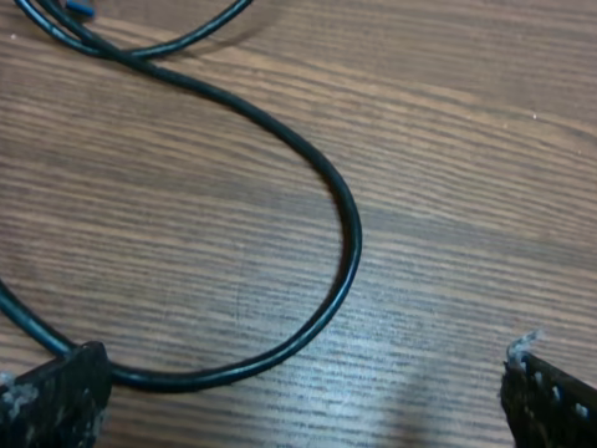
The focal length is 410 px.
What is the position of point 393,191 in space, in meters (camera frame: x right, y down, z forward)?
(0.038, -0.013, 0.160)

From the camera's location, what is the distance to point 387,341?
0.13 metres

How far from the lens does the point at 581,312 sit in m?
0.15

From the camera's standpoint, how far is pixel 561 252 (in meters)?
0.16

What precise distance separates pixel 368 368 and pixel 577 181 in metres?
0.13

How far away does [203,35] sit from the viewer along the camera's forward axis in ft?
0.56

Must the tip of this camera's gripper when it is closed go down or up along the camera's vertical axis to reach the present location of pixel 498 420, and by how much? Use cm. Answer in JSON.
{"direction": "down", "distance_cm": 2.8}

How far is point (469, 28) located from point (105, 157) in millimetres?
195

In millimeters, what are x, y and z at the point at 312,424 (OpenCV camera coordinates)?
(4, 59, 118)

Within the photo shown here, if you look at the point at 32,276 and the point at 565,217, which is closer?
the point at 32,276

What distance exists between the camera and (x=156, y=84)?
0.17 metres

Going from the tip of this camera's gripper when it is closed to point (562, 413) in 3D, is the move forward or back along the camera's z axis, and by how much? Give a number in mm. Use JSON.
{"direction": "back", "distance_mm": 23}

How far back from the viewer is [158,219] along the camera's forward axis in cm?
14.0

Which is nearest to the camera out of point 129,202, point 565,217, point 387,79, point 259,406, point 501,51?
point 259,406

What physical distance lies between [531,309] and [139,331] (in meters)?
0.14

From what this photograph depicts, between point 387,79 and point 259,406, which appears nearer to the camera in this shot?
point 259,406

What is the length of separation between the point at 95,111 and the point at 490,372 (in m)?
0.17

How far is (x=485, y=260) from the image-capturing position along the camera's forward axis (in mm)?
151

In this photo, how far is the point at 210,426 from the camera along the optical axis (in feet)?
0.38

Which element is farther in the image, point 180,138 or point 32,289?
point 180,138

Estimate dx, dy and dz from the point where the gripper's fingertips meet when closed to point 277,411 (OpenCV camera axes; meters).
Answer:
(-0.008, 0.021, 0.023)

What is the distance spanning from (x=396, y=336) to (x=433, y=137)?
3.57 inches

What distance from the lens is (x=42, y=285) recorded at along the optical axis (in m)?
0.12

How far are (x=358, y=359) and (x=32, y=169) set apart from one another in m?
0.13

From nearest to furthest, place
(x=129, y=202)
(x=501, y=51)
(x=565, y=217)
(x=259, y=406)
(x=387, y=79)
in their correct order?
(x=259, y=406) < (x=129, y=202) < (x=565, y=217) < (x=387, y=79) < (x=501, y=51)

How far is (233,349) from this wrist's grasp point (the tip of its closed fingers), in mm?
37

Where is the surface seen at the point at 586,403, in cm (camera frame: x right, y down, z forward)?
(4.9, 3.1, 6.7)
